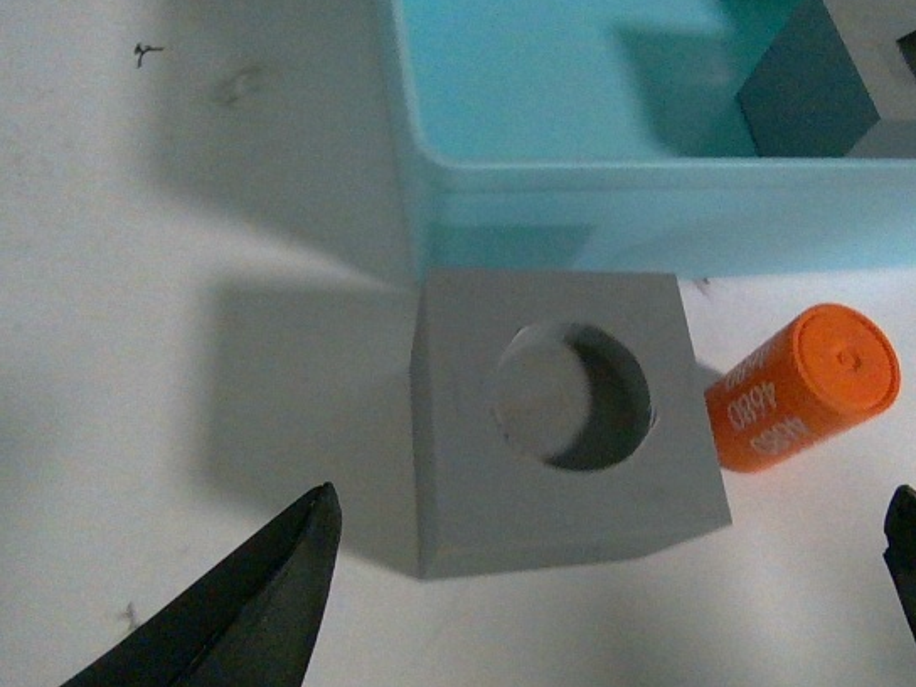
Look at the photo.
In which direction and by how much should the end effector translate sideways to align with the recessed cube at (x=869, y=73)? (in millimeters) 151 mm to the right.
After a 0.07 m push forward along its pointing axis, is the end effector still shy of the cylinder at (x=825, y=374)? Yes.
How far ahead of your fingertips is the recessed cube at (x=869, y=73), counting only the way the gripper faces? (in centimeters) About 26.6 cm.
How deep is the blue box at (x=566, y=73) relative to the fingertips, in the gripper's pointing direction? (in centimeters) About 33.2 cm.
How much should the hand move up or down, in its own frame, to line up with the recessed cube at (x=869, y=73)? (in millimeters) 25 mm up.
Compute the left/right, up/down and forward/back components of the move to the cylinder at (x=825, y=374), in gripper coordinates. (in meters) 0.093 m to the right, 0.057 m down and 0.124 m forward.
